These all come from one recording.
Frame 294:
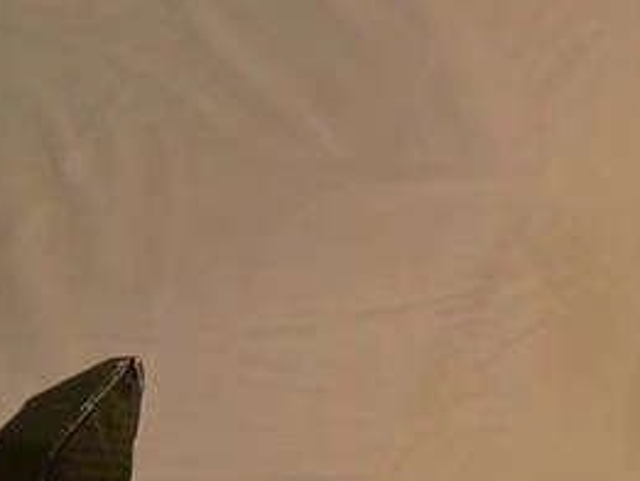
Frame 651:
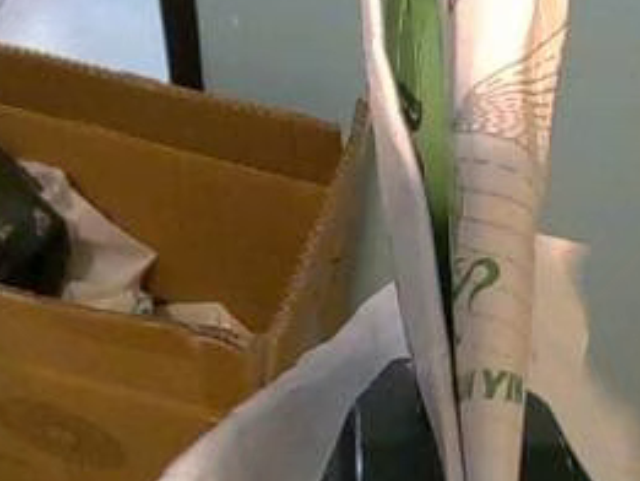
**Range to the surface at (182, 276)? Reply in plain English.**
The photo places the surface at (182, 276) at a depth of 76.2cm.

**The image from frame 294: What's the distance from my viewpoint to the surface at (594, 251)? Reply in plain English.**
The camera is separated from the surface at (594, 251) by 51.8cm.

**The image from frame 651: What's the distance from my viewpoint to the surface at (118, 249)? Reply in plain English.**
The z-distance from the camera to the surface at (118, 249) is 73.6cm.

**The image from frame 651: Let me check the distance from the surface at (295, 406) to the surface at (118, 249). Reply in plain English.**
The distance separating the surface at (295, 406) and the surface at (118, 249) is roughly 63.6cm.

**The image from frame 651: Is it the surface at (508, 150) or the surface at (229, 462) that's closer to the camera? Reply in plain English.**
Weighing the surface at (508, 150) against the surface at (229, 462) for camera distance, the nearer is the surface at (508, 150).

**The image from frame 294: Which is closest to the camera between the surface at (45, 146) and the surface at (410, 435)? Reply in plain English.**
In the comparison between the surface at (45, 146) and the surface at (410, 435), the closer to the camera is the surface at (410, 435).

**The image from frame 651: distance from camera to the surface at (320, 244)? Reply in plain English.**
Looking through the camera, the surface at (320, 244) is about 55.0cm away.

